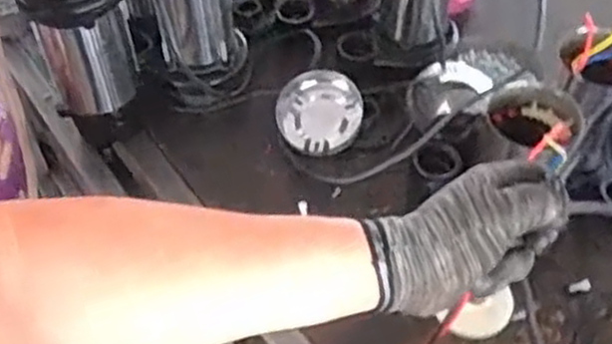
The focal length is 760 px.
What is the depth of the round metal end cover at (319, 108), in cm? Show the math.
Endpoints: (274, 113), (364, 113)
True size ~ 11.2 cm
Size in pixels = 364 - 274 = 90 px
Depth = focal length * true size / size in pixels = 760 * 11.2 / 90 = 94.6 cm
